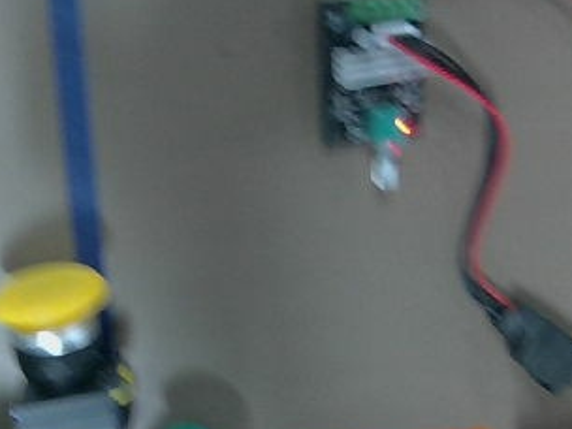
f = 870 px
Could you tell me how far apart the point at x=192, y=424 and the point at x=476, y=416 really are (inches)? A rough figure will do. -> about 4 in
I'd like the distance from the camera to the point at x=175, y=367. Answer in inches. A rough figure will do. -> about 13 in
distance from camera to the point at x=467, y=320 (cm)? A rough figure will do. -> about 34 cm
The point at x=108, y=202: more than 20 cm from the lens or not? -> yes
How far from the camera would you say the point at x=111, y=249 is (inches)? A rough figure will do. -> about 12 in
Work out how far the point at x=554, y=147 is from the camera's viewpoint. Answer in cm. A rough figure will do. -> about 33 cm
